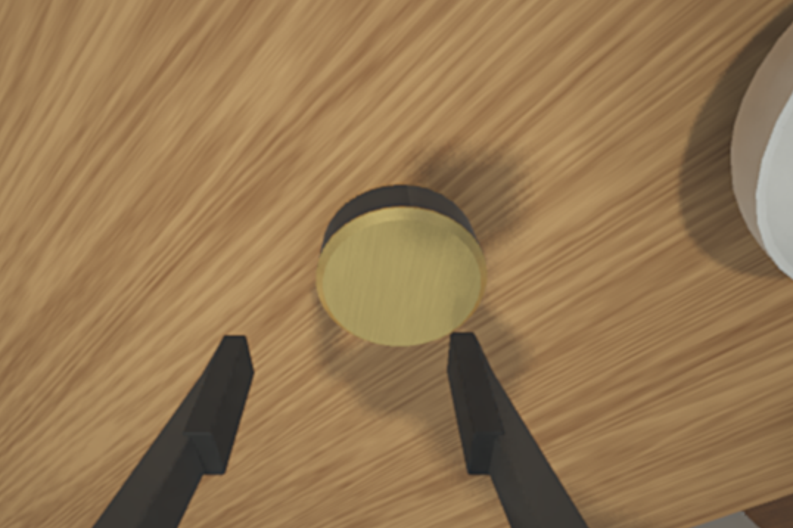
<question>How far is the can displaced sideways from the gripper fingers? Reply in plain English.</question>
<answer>About 0.022 m right, I think.</answer>
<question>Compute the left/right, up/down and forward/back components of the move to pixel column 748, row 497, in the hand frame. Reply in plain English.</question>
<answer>Go 0.320 m right, 0.246 m down and 0.083 m forward.</answer>
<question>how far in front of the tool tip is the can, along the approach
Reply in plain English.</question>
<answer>Around 0.056 m forward.</answer>
